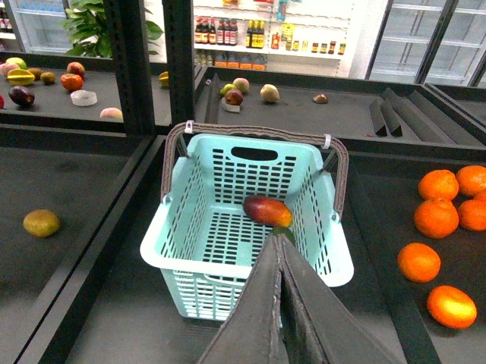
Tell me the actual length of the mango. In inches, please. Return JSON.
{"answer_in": 4.6}
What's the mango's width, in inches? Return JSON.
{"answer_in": 2.5}
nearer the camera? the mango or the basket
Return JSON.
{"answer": "basket"}
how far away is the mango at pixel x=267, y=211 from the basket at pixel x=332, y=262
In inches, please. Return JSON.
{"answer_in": 10.9}
